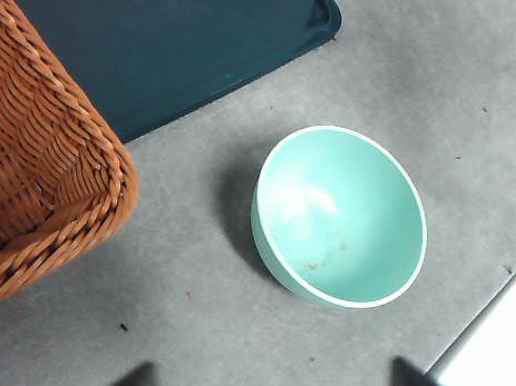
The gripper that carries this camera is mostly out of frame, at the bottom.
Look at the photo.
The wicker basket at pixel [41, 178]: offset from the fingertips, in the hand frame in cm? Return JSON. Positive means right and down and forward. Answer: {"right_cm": -13.2, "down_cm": -1.0, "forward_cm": 17.8}
